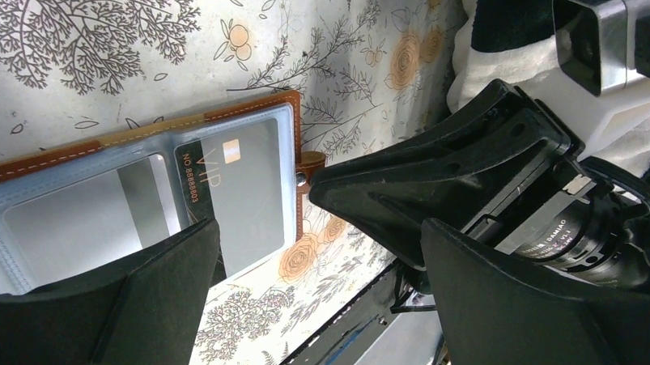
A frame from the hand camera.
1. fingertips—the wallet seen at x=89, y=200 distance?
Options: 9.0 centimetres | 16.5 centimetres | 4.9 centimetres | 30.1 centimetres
9.0 centimetres
